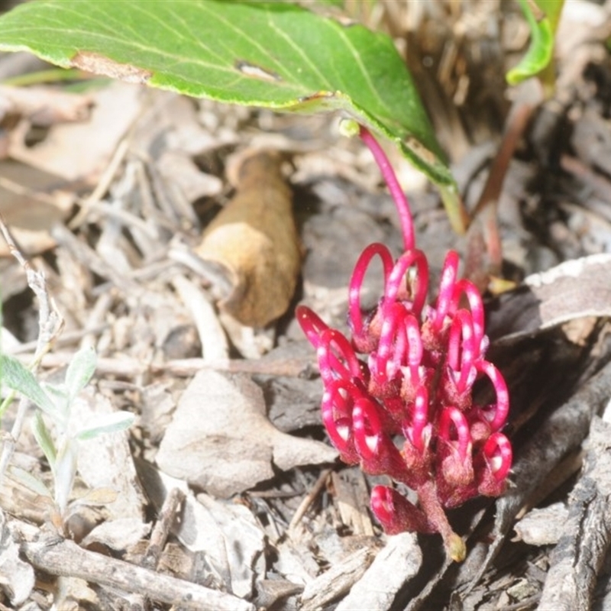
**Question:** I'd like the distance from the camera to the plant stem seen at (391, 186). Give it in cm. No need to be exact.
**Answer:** 18 centimetres, roughly.

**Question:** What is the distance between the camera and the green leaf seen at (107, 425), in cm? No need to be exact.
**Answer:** That's 15 centimetres.

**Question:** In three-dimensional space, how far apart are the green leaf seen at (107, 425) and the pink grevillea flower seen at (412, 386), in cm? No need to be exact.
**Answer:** roughly 3 centimetres

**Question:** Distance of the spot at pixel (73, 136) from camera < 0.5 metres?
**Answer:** yes

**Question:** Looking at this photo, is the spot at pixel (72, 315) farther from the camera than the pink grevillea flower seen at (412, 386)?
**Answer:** yes

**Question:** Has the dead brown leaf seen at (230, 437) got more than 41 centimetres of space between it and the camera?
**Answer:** no

